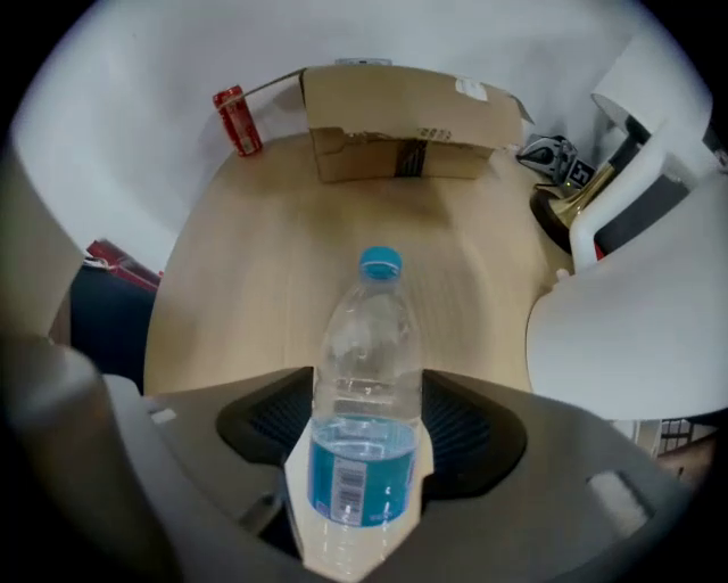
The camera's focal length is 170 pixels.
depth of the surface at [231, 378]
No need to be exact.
15 centimetres.
